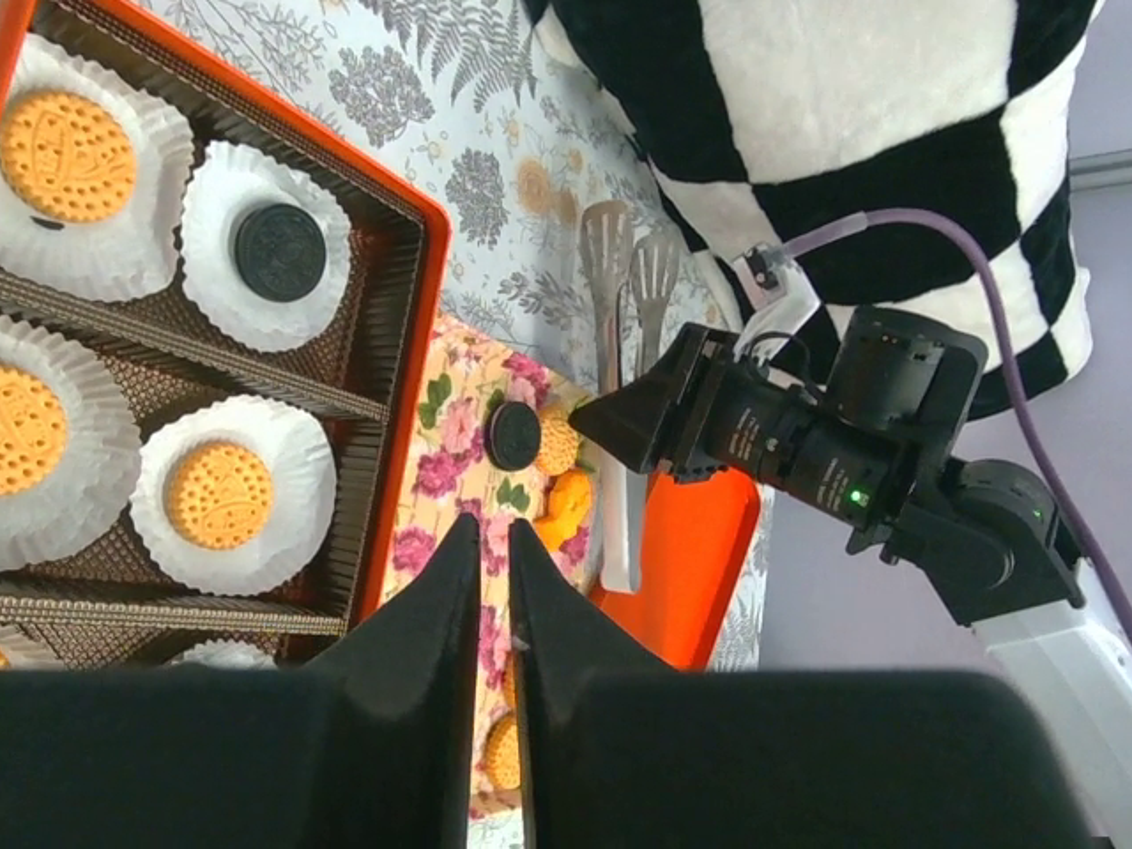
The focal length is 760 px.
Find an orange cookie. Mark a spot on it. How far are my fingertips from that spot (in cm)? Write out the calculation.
Where the fingertips would meet: pixel (497, 528), depth ≈ 14.9 cm
Orange cookie: pixel (220, 499), depth ≈ 34.0 cm
Ahead = object depth - fingertip depth = 34.0 - 14.9 = 19.1 cm
Right of the fingertips ≈ -12.7 cm
Down from the fingertips ≈ 1.1 cm
Straight-line distance = √(ahead² + right² + down²) = √(19.1² + (-12.7)² + 1.1²) = 23.0 cm
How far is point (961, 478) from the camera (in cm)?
40.5
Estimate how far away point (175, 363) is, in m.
0.317
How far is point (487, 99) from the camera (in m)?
0.490
